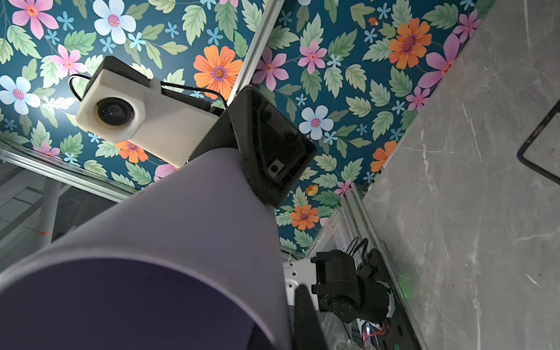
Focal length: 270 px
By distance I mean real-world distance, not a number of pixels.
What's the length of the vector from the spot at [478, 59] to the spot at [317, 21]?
approximately 0.322 metres
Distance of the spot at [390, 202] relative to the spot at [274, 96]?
approximately 0.350 metres
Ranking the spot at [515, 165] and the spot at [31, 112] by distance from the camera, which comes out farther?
the spot at [31, 112]
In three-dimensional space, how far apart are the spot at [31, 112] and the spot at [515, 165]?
approximately 0.989 metres
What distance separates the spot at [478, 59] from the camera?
approximately 0.484 metres
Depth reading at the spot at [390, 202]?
approximately 0.595 metres
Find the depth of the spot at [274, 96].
approximately 0.653 metres
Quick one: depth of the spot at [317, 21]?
approximately 0.569 metres
